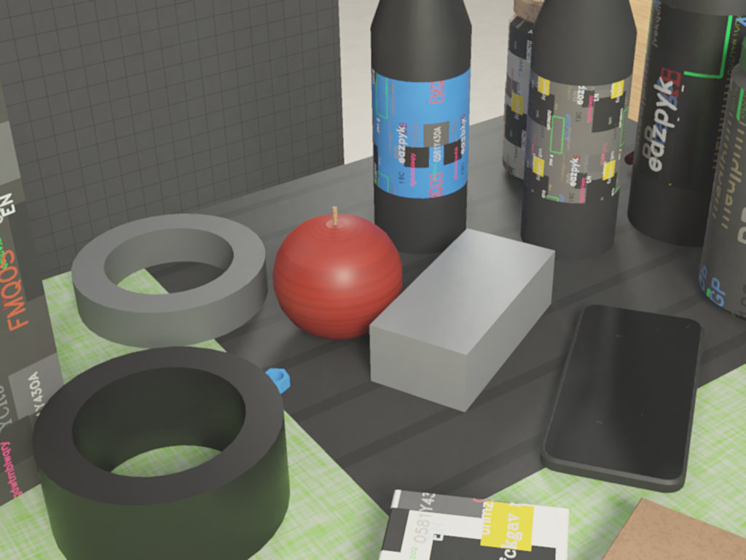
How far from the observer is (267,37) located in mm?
1122

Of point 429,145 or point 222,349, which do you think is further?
point 429,145

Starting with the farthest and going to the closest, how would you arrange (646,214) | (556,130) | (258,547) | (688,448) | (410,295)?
(646,214)
(556,130)
(410,295)
(688,448)
(258,547)

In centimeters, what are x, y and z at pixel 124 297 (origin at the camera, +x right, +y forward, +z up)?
(-13.9, 61.5, -1.0)

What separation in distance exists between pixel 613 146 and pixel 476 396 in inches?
7.26

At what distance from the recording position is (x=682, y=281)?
2.176ft

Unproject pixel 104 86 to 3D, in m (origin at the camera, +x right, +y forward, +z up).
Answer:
(-0.254, 1.041, 0.183)

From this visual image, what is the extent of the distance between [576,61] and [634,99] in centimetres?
184.7

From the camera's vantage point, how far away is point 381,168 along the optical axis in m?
0.679

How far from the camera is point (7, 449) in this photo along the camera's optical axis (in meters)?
0.499

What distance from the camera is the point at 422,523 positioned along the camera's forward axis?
1.495ft

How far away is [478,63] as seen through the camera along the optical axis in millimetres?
3532

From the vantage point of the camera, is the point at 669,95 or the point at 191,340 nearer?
the point at 191,340

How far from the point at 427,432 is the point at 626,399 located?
102 mm

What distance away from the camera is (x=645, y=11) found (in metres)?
2.285

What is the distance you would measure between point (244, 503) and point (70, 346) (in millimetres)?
202

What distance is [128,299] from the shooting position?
0.613 meters

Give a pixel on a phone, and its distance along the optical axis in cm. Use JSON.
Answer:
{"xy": [626, 399], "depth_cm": 55.4}
